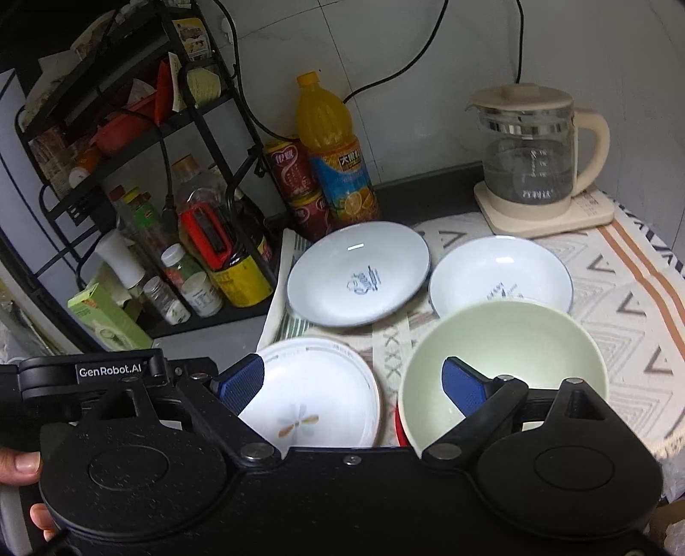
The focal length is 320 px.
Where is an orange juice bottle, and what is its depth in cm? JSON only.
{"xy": [324, 120], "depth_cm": 40.3}
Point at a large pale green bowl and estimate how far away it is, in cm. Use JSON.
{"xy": [534, 342], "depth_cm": 23.1}
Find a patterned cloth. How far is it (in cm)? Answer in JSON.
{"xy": [619, 284], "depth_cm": 30.2}
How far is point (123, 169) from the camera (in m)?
0.47
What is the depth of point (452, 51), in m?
0.40
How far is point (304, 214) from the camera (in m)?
0.52
